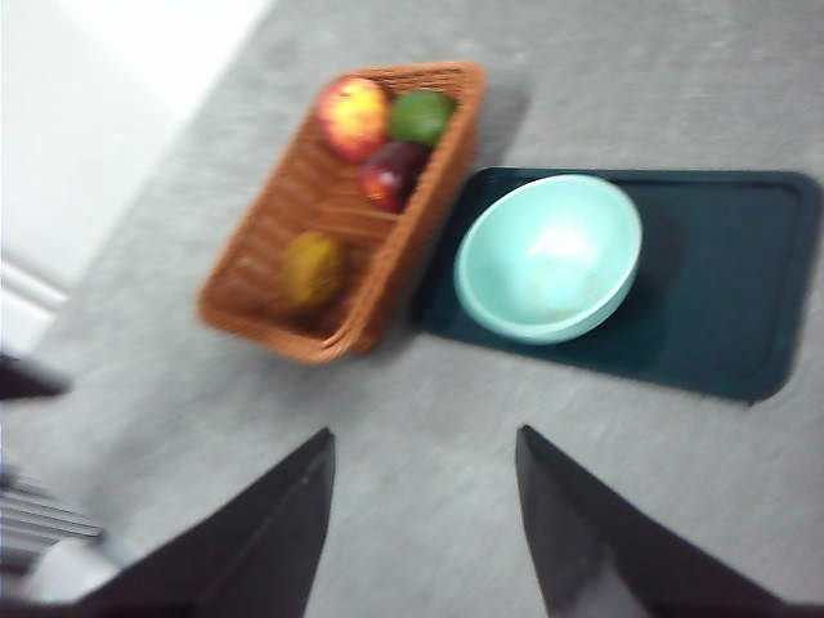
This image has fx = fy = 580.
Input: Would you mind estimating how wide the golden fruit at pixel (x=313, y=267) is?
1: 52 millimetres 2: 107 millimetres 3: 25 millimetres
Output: 1
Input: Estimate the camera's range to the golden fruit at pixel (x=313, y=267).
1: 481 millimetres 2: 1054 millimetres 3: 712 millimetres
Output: 1
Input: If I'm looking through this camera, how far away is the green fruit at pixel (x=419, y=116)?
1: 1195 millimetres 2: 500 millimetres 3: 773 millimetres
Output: 2
